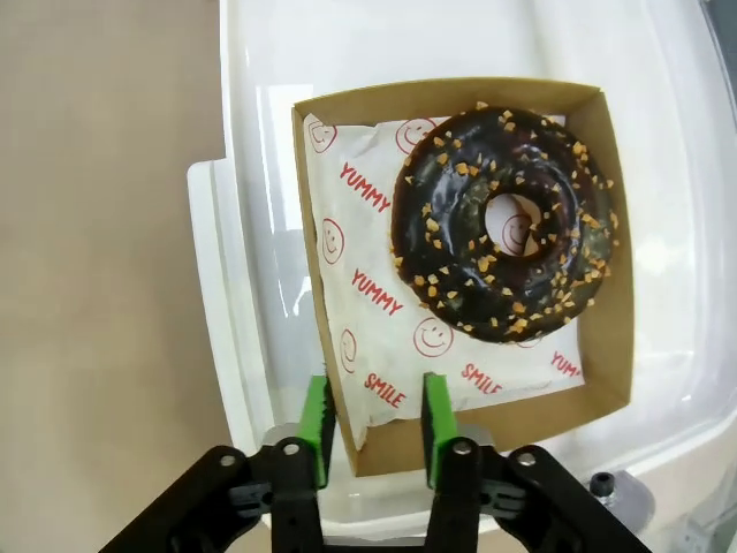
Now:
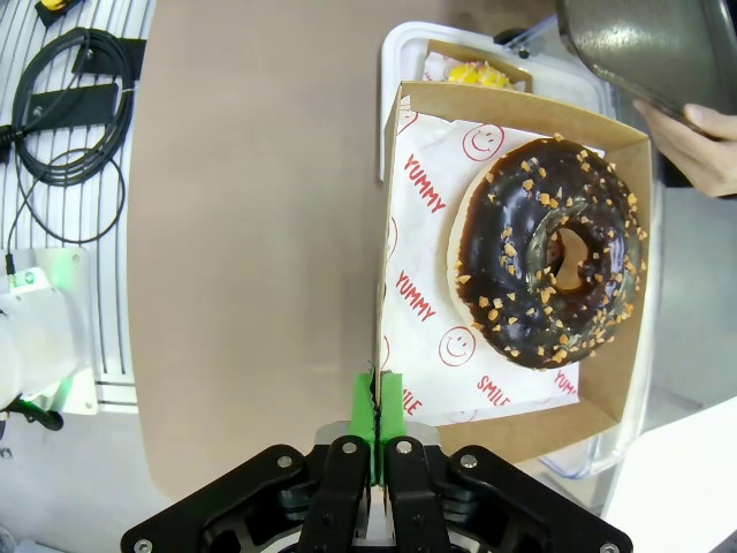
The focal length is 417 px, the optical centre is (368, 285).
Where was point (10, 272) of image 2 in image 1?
out of view
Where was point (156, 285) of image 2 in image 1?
out of view
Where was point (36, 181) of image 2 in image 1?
out of view
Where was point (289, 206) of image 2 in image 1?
[55, 80]
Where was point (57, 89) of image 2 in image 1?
out of view
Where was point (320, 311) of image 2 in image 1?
[110, 265]
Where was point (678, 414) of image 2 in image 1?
out of view
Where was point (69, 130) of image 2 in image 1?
out of view
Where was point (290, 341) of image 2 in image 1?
[74, 334]
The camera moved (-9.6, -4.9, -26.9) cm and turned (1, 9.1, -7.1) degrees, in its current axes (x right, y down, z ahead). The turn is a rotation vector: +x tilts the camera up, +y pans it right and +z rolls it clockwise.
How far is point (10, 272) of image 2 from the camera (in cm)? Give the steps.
Match in image 1: out of view, so can't triangulate
Depth by eye ≈ 40.3 cm
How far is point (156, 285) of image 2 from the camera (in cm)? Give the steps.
Match in image 1: out of view, so can't triangulate
Depth by eye ≈ 37.8 cm
